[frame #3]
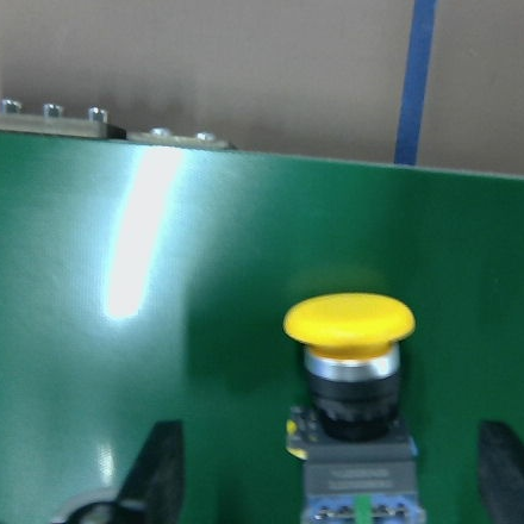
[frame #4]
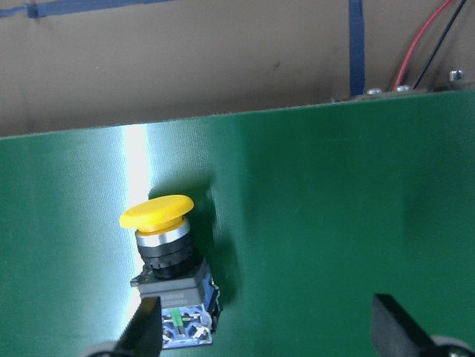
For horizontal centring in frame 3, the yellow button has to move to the left.
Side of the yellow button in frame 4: left.
